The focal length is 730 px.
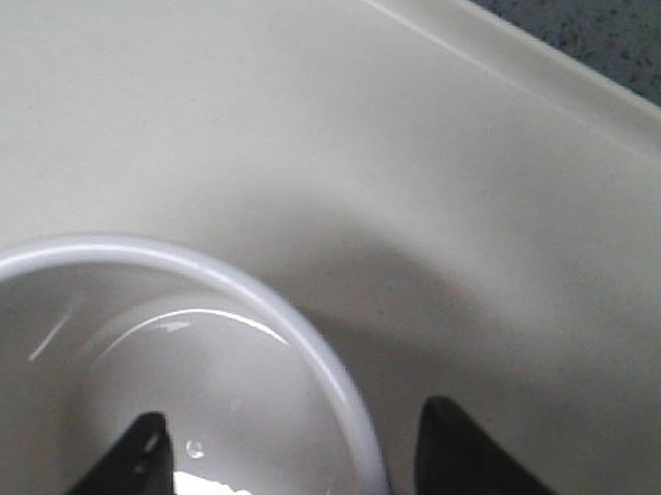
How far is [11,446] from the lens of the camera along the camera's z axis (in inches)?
6.70

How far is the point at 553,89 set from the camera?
20.4cm

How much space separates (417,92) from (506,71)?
2.4cm

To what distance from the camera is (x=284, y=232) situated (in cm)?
20.4

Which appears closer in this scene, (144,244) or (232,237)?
(144,244)

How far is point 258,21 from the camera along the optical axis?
211mm

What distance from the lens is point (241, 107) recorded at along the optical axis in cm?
20.8

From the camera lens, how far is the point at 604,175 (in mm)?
203

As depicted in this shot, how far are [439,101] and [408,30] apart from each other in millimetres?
22

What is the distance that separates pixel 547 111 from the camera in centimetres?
20.5

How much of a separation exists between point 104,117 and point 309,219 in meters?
0.067

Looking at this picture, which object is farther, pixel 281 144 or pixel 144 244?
pixel 281 144

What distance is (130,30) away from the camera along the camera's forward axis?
21.2cm

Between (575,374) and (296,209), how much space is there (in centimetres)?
8.7

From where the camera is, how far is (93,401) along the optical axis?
0.652ft

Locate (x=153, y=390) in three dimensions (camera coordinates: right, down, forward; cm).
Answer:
(-4.9, 4.0, 19.9)

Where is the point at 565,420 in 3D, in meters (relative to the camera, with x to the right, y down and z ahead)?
(0.062, 0.046, 0.197)

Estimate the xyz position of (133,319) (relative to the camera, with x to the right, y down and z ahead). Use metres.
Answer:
(-0.055, 0.020, 0.200)

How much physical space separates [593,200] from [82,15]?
0.154 m

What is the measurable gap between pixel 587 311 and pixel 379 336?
0.056 m

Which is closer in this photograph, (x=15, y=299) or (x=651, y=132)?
(x=15, y=299)
